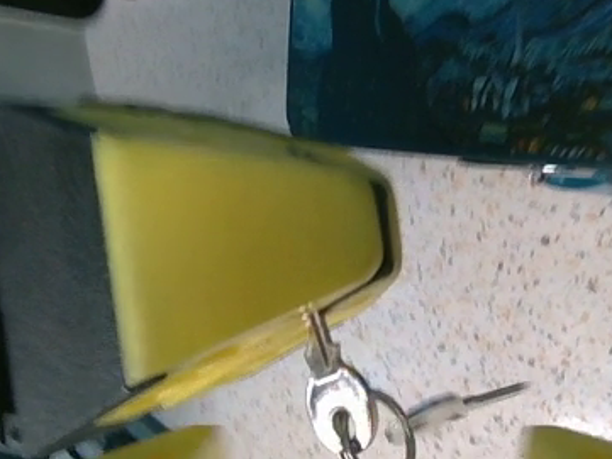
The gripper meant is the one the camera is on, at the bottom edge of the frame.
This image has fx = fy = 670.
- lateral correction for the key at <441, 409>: right
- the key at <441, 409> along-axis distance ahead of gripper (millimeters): 150
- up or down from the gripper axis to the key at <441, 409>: down
